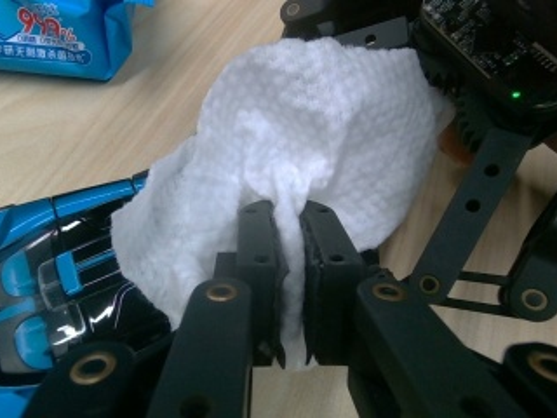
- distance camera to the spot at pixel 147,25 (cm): 19.8
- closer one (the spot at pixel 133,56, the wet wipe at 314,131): wet wipe at 314,131
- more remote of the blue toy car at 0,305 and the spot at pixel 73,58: spot at pixel 73,58
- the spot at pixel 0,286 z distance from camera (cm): 9.3
